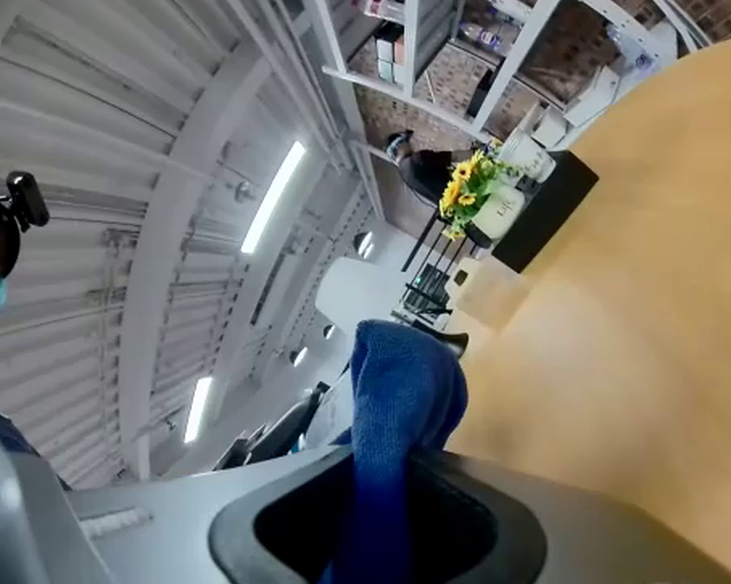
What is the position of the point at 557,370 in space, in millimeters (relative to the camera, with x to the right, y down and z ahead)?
(229, 88, 229)

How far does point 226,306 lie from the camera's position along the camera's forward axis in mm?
3348

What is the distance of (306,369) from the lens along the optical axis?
14.912 ft

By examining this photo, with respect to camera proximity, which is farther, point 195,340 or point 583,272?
point 195,340

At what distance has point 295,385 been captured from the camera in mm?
4458

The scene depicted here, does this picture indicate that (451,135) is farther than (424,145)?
No

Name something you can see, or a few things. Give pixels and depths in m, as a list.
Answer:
- cloth (385, 454): 0.080 m

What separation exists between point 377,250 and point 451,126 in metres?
2.923

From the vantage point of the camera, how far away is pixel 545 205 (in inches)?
15.04

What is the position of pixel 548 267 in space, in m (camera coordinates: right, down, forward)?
(0.320, -0.052, 0.368)

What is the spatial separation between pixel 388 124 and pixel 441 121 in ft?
2.507

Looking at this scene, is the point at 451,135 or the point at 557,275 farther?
the point at 451,135

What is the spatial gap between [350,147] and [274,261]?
1973 mm

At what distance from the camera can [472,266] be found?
0.539m

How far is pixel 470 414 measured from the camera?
1.144 ft

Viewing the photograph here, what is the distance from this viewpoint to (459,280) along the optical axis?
2.002 ft

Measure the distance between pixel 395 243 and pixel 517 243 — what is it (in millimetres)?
4443

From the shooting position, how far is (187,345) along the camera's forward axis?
2809mm
